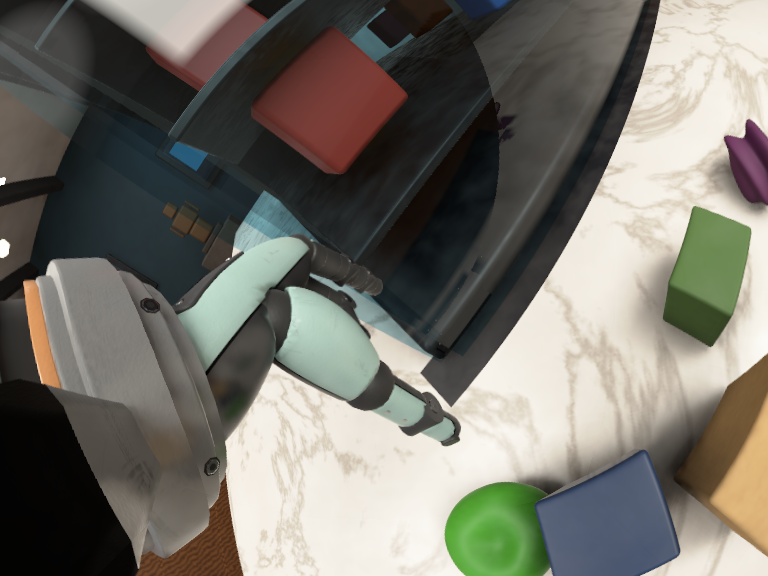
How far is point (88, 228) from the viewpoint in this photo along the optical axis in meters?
2.68

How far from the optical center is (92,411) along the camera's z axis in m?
0.01

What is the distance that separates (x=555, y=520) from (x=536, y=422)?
0.372 feet

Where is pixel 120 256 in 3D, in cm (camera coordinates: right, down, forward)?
(-386.8, -46.2, 309.0)

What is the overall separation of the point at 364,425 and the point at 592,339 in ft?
0.85

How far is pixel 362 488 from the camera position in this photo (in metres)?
0.27

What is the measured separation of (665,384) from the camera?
132 mm

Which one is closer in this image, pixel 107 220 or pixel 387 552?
pixel 387 552

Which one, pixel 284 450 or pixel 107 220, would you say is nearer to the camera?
pixel 284 450

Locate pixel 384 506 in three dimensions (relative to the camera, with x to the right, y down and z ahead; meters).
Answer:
(0.001, 0.223, 0.244)

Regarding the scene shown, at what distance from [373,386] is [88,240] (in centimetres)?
513.6

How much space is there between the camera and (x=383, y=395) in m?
0.09

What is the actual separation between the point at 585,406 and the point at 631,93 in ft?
1.32

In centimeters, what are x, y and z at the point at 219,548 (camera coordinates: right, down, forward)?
(-126.1, 199.6, 137.0)

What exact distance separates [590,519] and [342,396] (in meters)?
0.12

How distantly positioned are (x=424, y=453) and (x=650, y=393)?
0.20 m

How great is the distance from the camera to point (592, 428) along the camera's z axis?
16.0 centimetres

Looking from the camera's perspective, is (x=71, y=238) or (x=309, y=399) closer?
(x=309, y=399)

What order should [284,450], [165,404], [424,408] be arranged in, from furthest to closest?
[284,450] → [424,408] → [165,404]

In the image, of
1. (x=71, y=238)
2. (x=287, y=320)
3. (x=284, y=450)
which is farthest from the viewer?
(x=71, y=238)

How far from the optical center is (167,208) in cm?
288.7

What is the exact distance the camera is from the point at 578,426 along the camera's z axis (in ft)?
0.55

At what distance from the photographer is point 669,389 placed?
0.419ft
